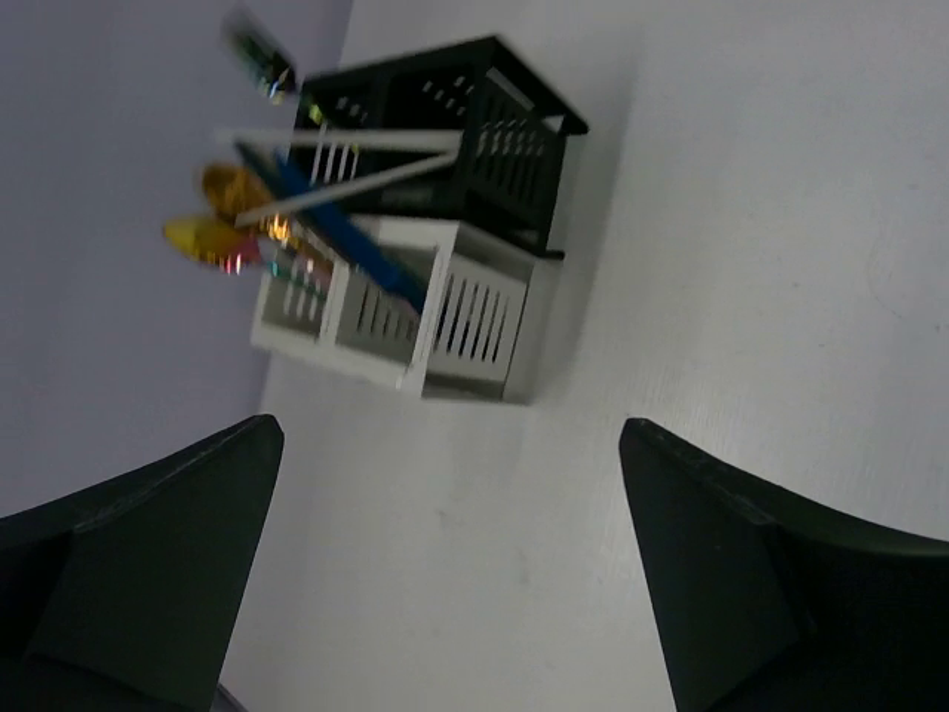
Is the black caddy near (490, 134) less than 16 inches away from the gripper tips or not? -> yep
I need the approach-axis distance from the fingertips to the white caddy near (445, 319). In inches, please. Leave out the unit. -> 6.3
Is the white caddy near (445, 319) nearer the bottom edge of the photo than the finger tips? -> nope
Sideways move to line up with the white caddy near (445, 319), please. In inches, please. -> 0.4 left
